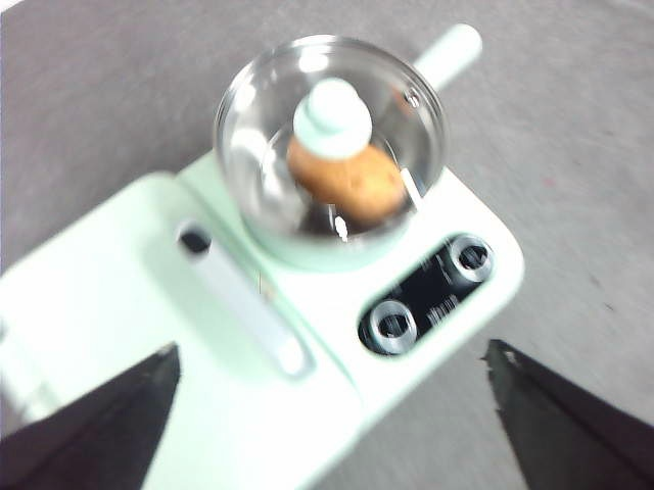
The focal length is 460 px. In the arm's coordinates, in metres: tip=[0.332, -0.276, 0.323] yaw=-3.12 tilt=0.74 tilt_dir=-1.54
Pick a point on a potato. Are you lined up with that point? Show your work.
Potato: at (347, 184)
Spot straight below the gripper: (340, 403)
Error right in the image ≈ 0.007 m
Error up in the image ≈ 0.138 m
Image right, in the arm's axes = (cos(yaw), sin(yaw)) = (cos(-3.12), sin(-3.12)) = (-1.000, -0.022)
Image up, in the arm's axes = (-sin(yaw), cos(yaw)) = (0.022, -1.000)
Move = error right × image right + error up × image up = 0.007 × (-1.000, -0.022) + 0.138 × (0.022, -1.000) = (-0.004, -0.138) m
Target = tip + move = (0.332, -0.276) + (-0.004, -0.138) = (0.328, -0.414) m
Distance to move = √((-0.004)² + (-0.138)²) = 0.138 m
Lined up (within 0.02 m)? 0.138 ≥ 0.02, so no
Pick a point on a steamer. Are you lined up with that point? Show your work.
Steamer: at (308, 250)
Spot straight below the gripper: (340, 403)
Error right in the image ≈ -0.020 m
Error up in the image ≈ 0.093 m
Image right, in the arm's axes = (cos(yaw), sin(yaw)) = (cos(-3.12), sin(-3.12)) = (-1.000, -0.022)
Image up, in the arm's axes = (-sin(yaw), cos(yaw)) = (0.022, -1.000)
Move = error right × image right + error up × image up = -0.020 × (-1.000, -0.022) + 0.093 × (0.022, -1.000) = (0.022, -0.093) m
Target = tip + move = (0.332, -0.276) + (0.022, -0.093) = (0.354, -0.369) m
Distance to move = √(0.022² + (-0.093)²) = 0.096 m
Lined up (within 0.02 m)? 0.096 ≥ 0.02, so no
